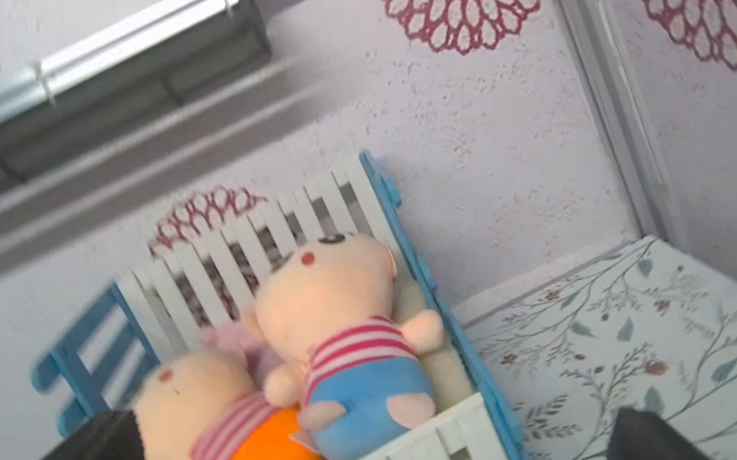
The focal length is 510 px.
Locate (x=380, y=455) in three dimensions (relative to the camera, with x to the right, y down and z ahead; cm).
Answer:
(0.7, 11.8, 31.6)

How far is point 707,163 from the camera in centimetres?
46.9

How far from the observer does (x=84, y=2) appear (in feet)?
1.65

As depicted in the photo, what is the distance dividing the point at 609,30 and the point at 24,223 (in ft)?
2.17

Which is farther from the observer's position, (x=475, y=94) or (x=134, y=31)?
(x=475, y=94)

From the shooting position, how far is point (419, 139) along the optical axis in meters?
0.57

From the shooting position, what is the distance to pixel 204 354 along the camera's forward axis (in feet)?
1.42

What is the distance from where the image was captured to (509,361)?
49.4cm

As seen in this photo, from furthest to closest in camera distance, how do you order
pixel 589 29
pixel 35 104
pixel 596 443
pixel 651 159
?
pixel 651 159 → pixel 589 29 → pixel 35 104 → pixel 596 443

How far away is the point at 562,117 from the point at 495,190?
0.11 metres

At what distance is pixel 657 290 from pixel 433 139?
25.9 cm

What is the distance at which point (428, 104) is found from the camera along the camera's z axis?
0.56m

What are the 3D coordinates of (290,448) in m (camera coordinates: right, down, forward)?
(-0.052, 0.133, 0.366)

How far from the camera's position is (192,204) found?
583 mm

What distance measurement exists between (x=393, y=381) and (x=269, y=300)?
0.12 m

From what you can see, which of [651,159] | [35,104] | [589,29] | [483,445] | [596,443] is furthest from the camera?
[651,159]

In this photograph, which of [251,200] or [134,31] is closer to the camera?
[134,31]

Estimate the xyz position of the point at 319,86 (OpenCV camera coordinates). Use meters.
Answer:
(-0.054, -0.150, 0.553)

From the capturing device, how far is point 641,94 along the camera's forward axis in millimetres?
517

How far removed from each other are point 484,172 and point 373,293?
249mm

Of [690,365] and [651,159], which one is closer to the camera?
[690,365]

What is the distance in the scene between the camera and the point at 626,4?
46.6 cm

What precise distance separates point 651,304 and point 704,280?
5.1 cm
